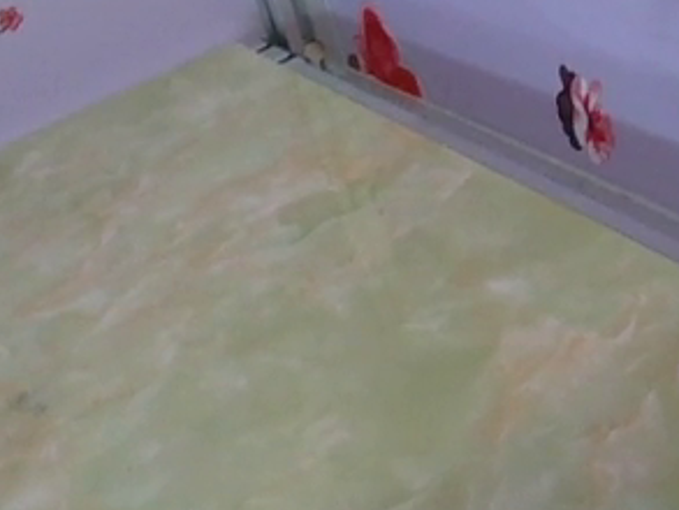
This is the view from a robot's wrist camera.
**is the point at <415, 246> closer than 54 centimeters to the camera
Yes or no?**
yes

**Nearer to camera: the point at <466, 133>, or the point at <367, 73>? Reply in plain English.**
The point at <466, 133> is closer.

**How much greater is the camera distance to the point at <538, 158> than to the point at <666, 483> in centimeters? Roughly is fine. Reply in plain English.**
Around 23 centimeters deeper.

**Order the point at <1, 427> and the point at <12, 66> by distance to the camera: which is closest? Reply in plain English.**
The point at <1, 427> is closer to the camera.

